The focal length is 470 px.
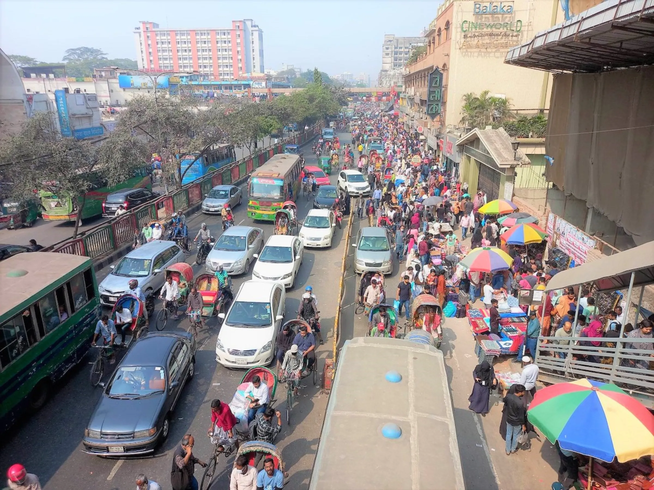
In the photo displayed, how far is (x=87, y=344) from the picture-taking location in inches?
438

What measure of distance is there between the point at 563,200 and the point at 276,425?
16.9m

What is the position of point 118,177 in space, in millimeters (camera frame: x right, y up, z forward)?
(-10310, 3342, 23375)

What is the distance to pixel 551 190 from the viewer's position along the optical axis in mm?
20672

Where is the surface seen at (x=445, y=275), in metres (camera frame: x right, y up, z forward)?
(3.81, -0.97, 15.15)

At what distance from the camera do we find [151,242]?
52.9ft

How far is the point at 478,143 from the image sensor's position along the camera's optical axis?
84.4ft

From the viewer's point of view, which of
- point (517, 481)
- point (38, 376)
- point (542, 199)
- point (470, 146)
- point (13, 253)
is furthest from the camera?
point (470, 146)

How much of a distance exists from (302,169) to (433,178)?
917cm

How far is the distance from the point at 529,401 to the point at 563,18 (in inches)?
1098

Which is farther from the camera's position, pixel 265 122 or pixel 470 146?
pixel 265 122

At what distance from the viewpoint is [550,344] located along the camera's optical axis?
9.86 m

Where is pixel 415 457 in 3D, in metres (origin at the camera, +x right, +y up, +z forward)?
(0.99, -2.37, 5.25)

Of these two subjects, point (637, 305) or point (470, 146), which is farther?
point (470, 146)

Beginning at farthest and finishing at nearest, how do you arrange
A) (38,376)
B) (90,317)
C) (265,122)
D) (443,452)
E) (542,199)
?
(265,122) → (542,199) → (90,317) → (38,376) → (443,452)

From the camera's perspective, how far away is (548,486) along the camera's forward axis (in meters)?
7.65

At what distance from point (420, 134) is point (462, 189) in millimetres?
20915

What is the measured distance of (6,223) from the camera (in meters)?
23.8

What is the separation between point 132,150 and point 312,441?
19334 mm

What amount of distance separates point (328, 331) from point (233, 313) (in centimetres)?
279

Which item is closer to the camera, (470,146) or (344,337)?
(344,337)

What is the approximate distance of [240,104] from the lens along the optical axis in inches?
1585

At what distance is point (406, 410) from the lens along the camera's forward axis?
19.5 feet
